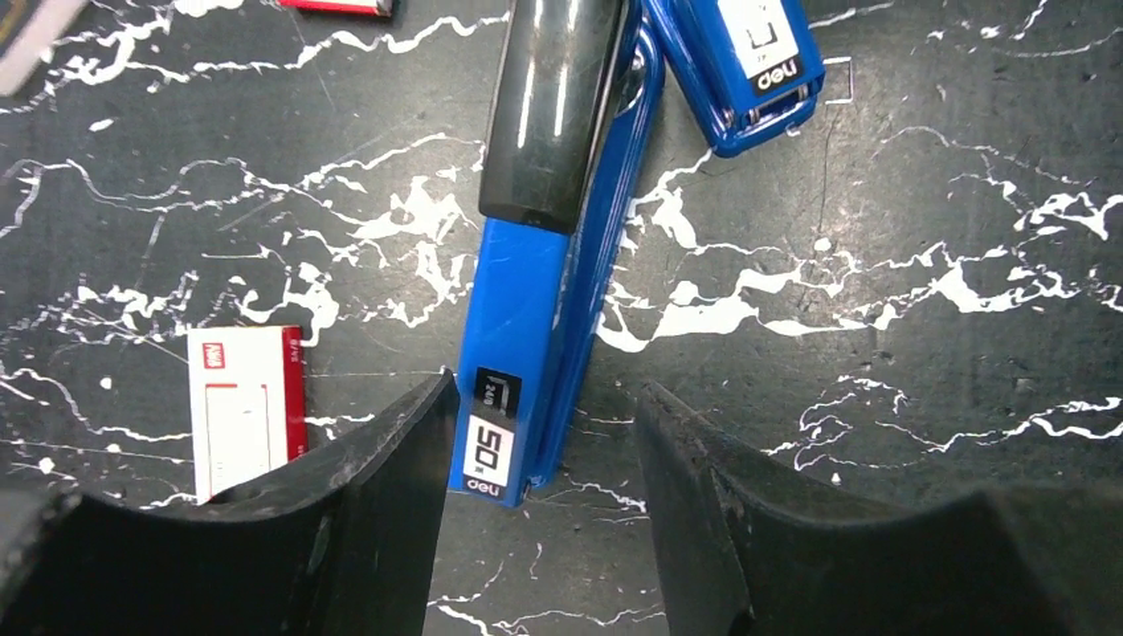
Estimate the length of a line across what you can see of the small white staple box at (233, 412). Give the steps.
Physical size ≈ 4.2 cm
Edge pixels: (191, 416), (303, 408)
Size in the image = √((303 - 191)² + (416 - 408)²) = 112 px
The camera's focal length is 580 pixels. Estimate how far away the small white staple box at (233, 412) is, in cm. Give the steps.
Distance = focal length × physical size / size in the image = 580 × 4.2 / 112 = 21.8 cm
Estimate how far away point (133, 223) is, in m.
0.22
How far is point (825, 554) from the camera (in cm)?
4.7
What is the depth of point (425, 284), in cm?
19.9
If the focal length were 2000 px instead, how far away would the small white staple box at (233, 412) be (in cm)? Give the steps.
Distance = focal length × physical size / size in the image = 2000 × 4.2 / 112 = 75.0 cm
